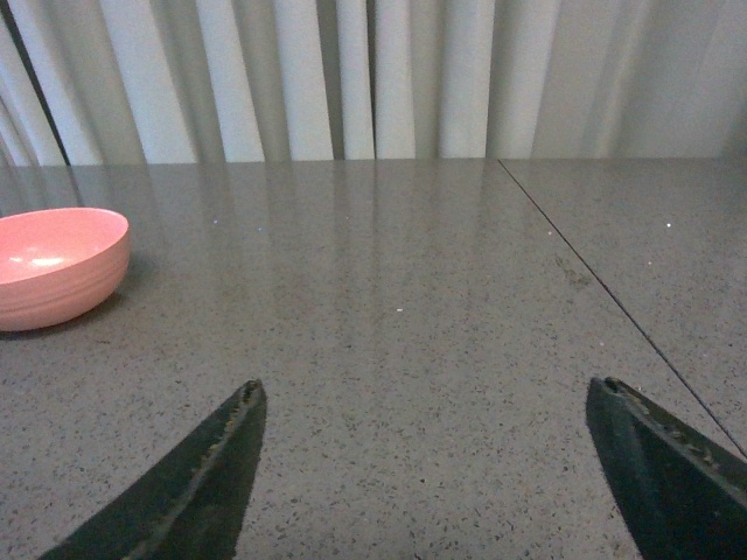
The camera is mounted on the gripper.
Quick one: is the bowl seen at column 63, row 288 leftward of the tool tip?
[1] No [2] Yes
[2] Yes
How far does the arm still need to advance before the fingertips are even with the bowl?
[1] 12.1 centimetres [2] 19.0 centimetres [3] 29.8 centimetres [4] 46.7 centimetres
[2] 19.0 centimetres
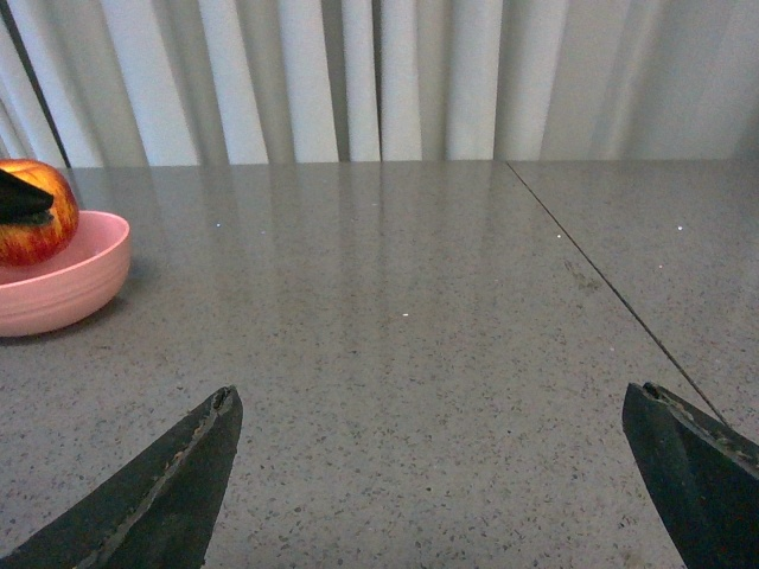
Quick one: is the bowl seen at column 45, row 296 leftward of the tool tip?
[1] No [2] Yes
[2] Yes
How far does the arm still need to advance before the fingertips are even with the apple?
[1] 61.3 centimetres [2] 30.6 centimetres [3] 21.6 centimetres [4] 43.3 centimetres
[3] 21.6 centimetres
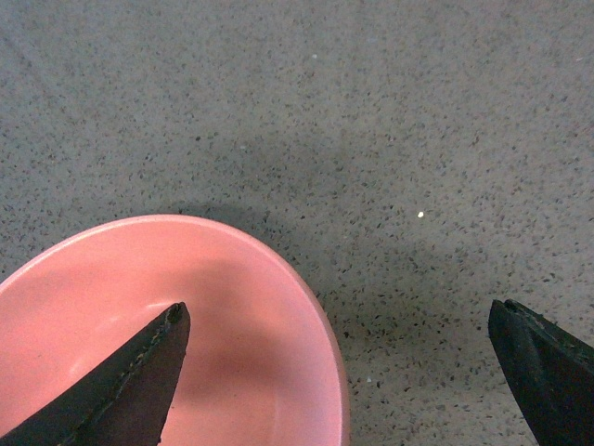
Quick one: is the bowl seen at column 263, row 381 leftward of the tool tip?
[1] No [2] Yes
[2] Yes
How far does the arm still need to advance before the fingertips are even with the bowl?
[1] 3.2 centimetres [2] 6.6 centimetres
[1] 3.2 centimetres
